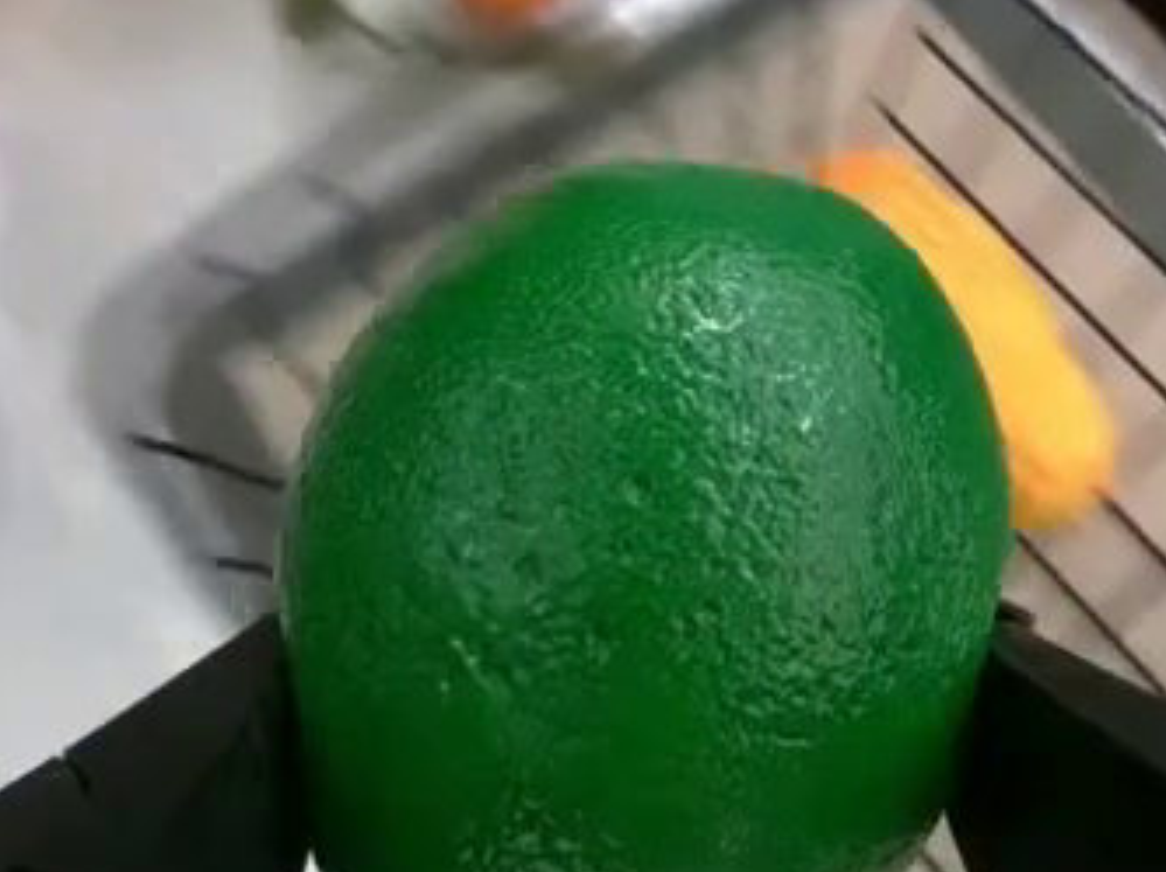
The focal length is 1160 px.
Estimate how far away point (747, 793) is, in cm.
8.3
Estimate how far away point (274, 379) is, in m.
0.33
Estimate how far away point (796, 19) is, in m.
0.35
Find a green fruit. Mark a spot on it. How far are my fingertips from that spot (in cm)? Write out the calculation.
Where the fingertips would meet: pixel (661, 679), depth ≈ 10.9 cm
Green fruit: pixel (642, 555), depth ≈ 8.1 cm
Forward = object depth - fingertip depth = 8.1 - 10.9 = -2.8 cm
Right of the fingertips ≈ -0.4 cm
Down from the fingertips ≈ -1.3 cm
Straight-line distance = √(forward² + right² + down²) = √((-2.8)² + (-0.4)² + (-1.3)²) = 3.1 cm
